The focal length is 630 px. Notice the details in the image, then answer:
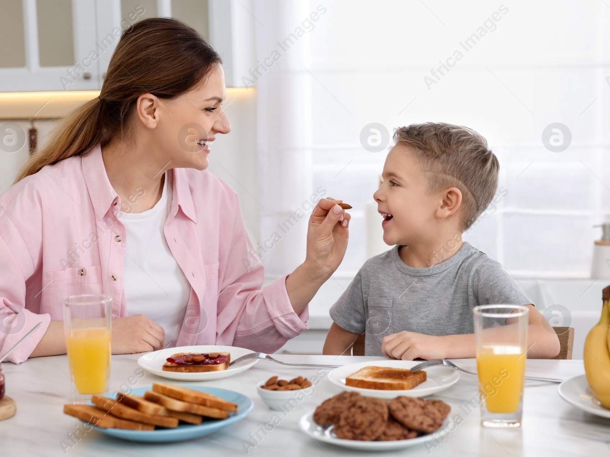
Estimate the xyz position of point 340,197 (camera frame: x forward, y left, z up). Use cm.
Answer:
(271, -15, 13)

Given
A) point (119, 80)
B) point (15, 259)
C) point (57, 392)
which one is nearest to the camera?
point (57, 392)

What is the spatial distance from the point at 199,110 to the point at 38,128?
1.67 m

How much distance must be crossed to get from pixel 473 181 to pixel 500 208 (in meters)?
1.14

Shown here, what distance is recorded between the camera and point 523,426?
0.83 metres

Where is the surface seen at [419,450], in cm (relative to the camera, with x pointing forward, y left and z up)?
(75, -13, -26)

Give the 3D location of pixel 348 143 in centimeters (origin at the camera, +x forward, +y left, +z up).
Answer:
(268, -18, 36)

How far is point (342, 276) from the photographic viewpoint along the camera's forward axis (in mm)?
2684

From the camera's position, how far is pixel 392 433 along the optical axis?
2.40ft

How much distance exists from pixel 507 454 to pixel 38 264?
1.08m

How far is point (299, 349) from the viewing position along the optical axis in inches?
87.3

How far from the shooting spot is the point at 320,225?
1.48 meters

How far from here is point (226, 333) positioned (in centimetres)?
154

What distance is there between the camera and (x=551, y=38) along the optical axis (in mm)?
2541

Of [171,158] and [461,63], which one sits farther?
[461,63]

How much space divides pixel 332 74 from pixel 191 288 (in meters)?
1.43

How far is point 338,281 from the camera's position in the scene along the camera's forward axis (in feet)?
8.55

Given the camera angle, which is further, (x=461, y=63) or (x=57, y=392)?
(x=461, y=63)

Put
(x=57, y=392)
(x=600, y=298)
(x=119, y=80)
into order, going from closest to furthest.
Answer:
(x=57, y=392) → (x=119, y=80) → (x=600, y=298)

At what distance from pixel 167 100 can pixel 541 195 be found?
1674mm

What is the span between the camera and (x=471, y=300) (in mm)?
1412

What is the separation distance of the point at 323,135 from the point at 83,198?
1.41 metres
